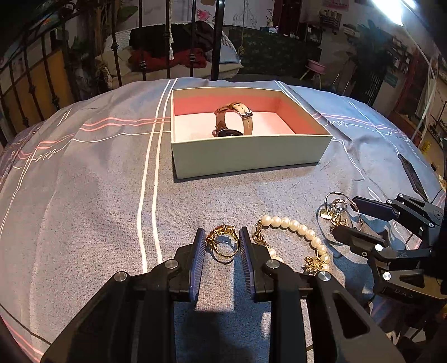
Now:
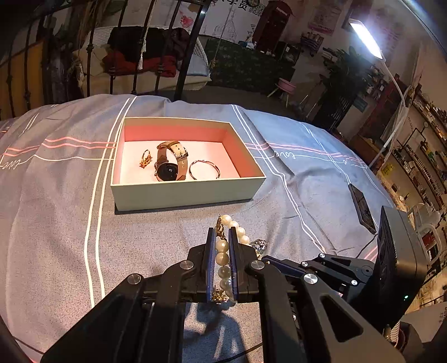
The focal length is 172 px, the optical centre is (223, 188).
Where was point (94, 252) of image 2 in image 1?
[150, 224]
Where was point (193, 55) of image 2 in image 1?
[221, 44]
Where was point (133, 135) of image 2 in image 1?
[183, 108]
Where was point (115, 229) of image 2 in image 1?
[176, 196]
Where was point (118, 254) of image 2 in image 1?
[181, 224]
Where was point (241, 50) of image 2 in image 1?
[265, 35]
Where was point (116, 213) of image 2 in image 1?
[175, 181]
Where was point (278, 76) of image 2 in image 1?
[306, 58]
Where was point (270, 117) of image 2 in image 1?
[313, 91]
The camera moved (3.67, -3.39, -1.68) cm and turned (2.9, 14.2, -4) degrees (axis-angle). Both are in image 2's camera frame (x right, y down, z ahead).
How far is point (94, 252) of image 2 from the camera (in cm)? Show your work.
In image 1: (150, 224)
Lens distortion: too large to triangulate
Depth ≈ 13.0 cm
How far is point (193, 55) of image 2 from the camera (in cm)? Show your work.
In image 1: (221, 44)
Lens distortion: too large to triangulate
Depth ≈ 119.2 cm
